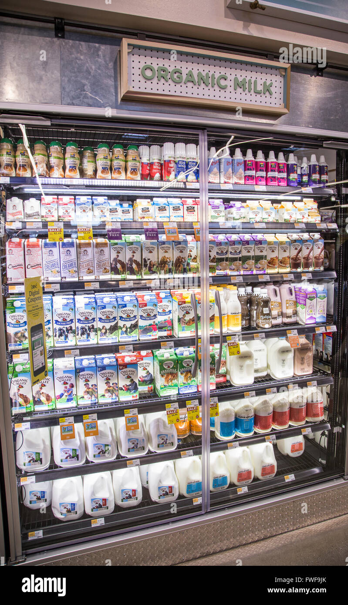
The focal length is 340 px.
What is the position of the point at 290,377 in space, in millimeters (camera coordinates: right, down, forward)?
(841, 544, 2477)

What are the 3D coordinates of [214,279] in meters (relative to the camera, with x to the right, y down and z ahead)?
(0.26, -0.14, 2.16)

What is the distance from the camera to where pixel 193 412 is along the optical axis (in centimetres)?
210

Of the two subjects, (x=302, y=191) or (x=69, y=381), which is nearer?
(x=69, y=381)

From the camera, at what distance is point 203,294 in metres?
2.00

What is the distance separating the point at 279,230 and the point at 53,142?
1.65m

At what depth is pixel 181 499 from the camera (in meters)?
2.14

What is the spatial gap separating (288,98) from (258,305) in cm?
127

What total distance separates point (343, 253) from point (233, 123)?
1.22m

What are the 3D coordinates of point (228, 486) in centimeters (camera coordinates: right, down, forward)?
(37, 124, 230)

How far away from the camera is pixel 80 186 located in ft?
6.70

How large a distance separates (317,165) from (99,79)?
62.5 inches

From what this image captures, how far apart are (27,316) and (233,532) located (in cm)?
174

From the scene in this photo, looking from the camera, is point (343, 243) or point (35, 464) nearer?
point (35, 464)

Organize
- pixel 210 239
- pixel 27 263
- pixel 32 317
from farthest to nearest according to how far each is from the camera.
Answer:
1. pixel 210 239
2. pixel 27 263
3. pixel 32 317

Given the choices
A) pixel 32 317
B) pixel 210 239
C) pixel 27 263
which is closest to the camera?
pixel 32 317

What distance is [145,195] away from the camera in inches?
85.4

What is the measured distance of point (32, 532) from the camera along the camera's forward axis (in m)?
1.86

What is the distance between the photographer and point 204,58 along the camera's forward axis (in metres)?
1.76

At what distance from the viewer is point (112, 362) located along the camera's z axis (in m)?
2.09

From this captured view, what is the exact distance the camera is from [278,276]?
2385 millimetres

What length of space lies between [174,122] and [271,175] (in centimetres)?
87

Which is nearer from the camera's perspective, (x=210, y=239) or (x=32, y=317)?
(x=32, y=317)
